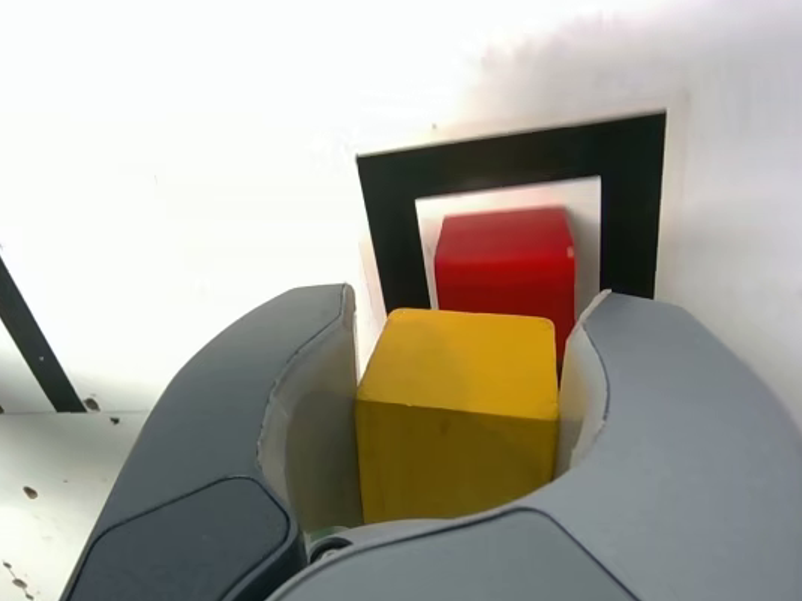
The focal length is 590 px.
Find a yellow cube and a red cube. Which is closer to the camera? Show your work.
Yellow cube: pixel (456, 402), depth ≈ 11.1 cm
Red cube: pixel (502, 261), depth ≈ 17.0 cm
Comparison: 11.1 < 17.0
Closer: yellow cube
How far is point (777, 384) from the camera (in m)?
0.21
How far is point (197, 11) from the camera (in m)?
0.19
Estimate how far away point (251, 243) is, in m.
0.23
